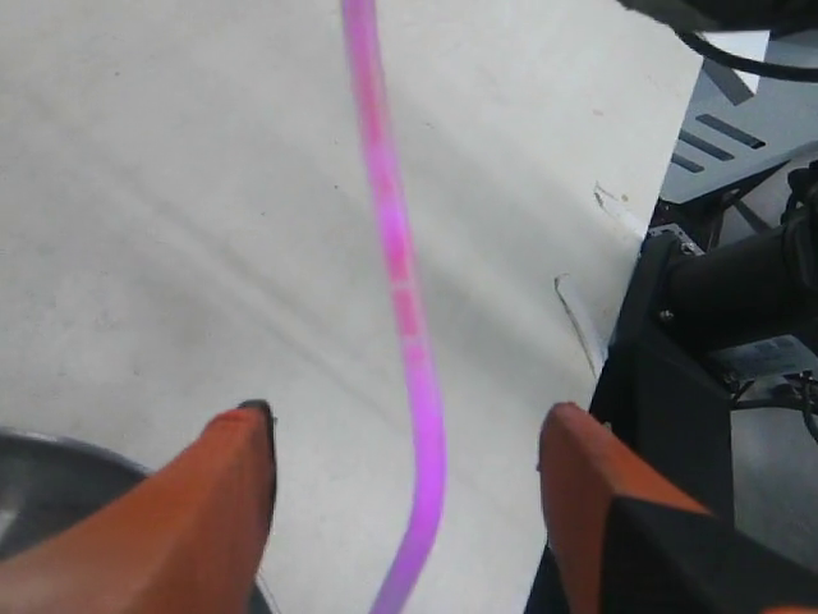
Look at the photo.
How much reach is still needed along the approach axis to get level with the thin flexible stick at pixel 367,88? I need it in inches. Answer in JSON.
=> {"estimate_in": 11.6}
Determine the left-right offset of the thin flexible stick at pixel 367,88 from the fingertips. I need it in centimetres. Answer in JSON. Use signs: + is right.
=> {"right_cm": -2.6}
